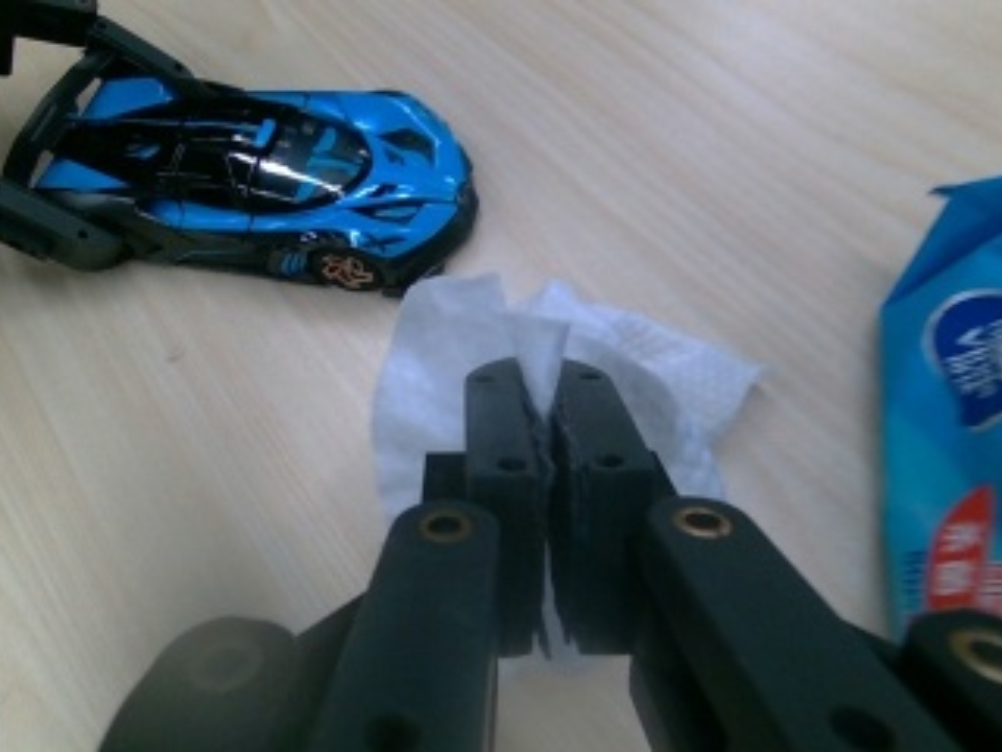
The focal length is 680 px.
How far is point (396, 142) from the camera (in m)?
0.22
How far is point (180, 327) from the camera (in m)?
0.22
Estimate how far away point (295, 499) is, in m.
0.19
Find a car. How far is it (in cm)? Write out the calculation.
Pixel: (305, 186)
Endpoints: (22, 169), (478, 197)
Span in the image = sqrt((478 - 22)^2 + (197 - 169)^2) = 457 px
Actual span: about 14.9 cm
Depth = focal length * actual span / span in the image = 680 * 14.9 / 457 = 22.2 cm
